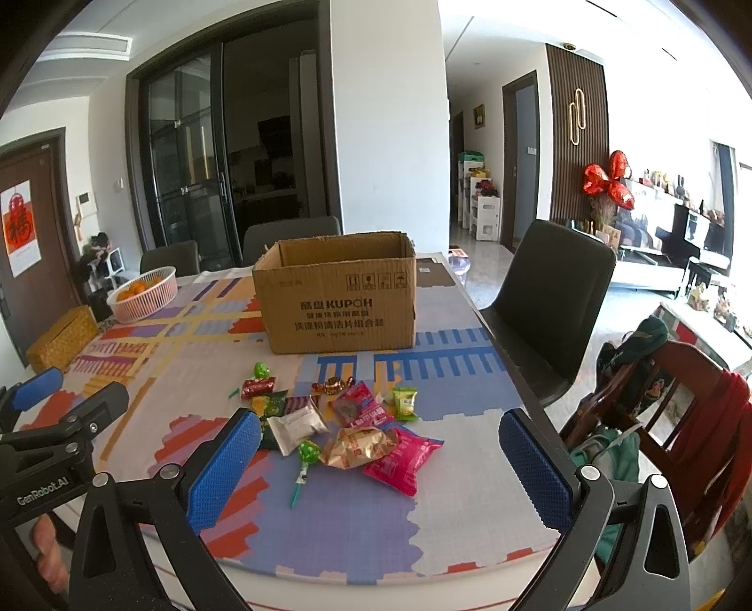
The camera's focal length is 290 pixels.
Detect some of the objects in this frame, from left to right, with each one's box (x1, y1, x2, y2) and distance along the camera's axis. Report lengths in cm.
- white plastic basket: [107, 266, 178, 324], 58.6 cm
- black chair: [140, 240, 201, 277], 90.0 cm
- red wrapped candy: [241, 377, 275, 400], 36.2 cm
- black chair: [243, 216, 342, 266], 94.5 cm
- brown cardboard box: [253, 232, 416, 353], 39.3 cm
- green lollipop: [254, 361, 271, 379], 39.3 cm
- green lollipop: [290, 440, 321, 509], 27.3 cm
- gold candy wrapper: [319, 427, 398, 470], 25.5 cm
- pink snack packet: [332, 381, 394, 427], 33.5 cm
- pink snack packet: [363, 426, 444, 497], 24.7 cm
- yellow-green candy packet: [393, 387, 418, 421], 34.1 cm
- black chair: [481, 220, 616, 407], 72.9 cm
- red balloon: [583, 164, 609, 196], 175.8 cm

